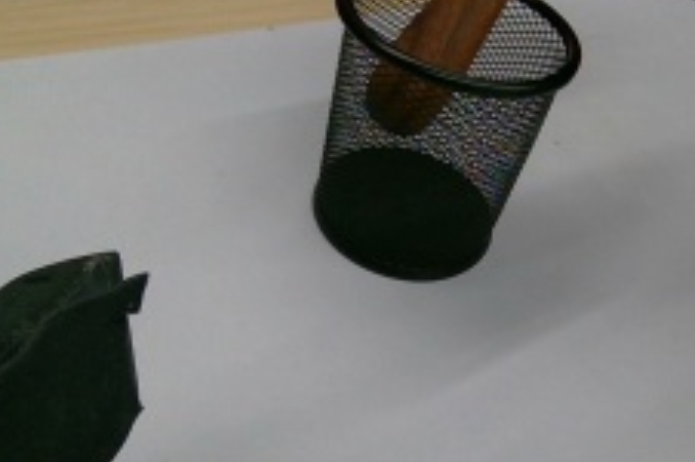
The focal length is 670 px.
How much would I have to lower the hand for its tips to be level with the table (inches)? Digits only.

5.0

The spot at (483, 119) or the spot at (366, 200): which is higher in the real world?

spot at (483, 119)

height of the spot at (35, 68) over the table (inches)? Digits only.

0.0

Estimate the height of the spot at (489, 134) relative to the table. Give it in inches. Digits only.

3.0

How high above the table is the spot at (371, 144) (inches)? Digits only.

2.3

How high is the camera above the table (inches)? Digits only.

8.1

